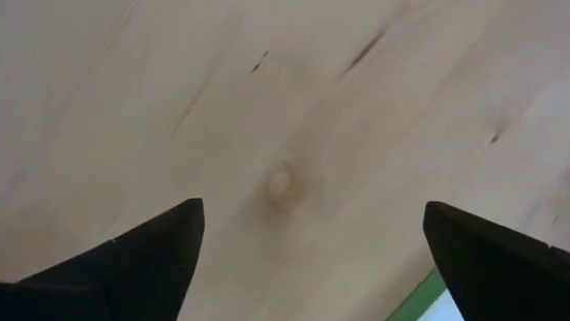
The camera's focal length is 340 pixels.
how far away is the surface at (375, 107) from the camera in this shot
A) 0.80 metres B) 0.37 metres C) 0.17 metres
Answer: C)
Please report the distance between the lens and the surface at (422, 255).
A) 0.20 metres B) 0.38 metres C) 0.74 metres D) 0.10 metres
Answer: A)
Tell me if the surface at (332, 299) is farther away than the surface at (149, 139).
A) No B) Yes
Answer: B)
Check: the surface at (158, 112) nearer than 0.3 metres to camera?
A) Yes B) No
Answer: A)
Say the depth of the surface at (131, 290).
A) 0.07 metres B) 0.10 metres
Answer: A)
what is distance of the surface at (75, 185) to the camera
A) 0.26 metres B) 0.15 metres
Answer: B)
